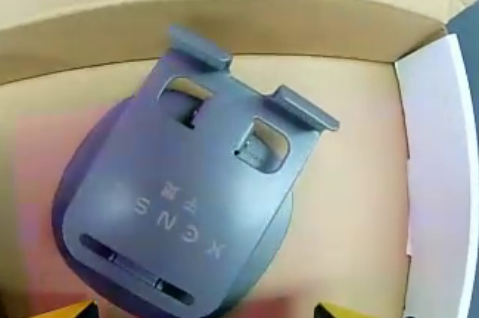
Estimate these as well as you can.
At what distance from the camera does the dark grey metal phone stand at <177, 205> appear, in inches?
It's 3.5 inches away.
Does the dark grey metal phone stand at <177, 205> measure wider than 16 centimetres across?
no
